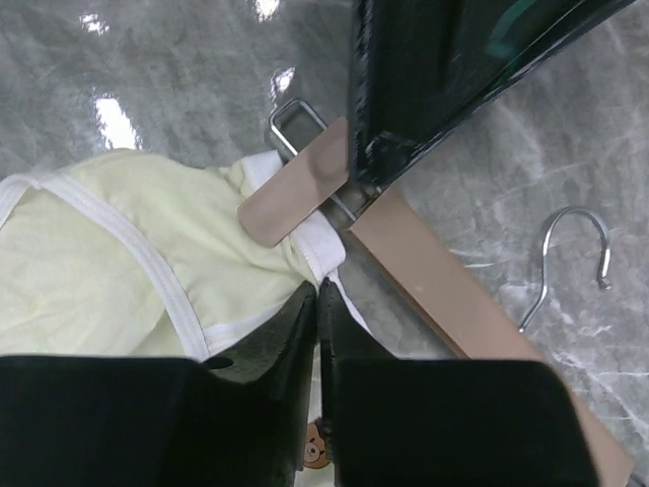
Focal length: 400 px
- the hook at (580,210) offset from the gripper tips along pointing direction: 2.4 inches.
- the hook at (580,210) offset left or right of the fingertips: Right 5.2 inches.
